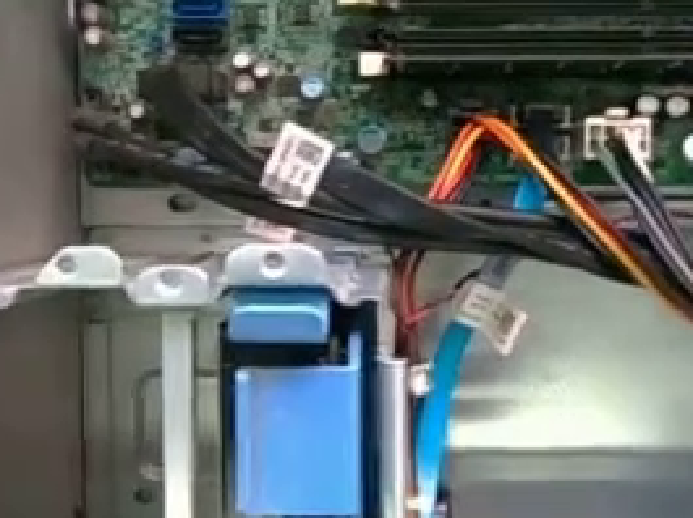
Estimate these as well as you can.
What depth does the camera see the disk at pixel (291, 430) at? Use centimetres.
18.1
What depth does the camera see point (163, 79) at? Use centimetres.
27.1
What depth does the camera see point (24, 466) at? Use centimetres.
28.0
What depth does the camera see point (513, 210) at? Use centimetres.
26.8
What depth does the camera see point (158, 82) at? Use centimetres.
27.3
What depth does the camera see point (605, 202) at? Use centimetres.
31.3
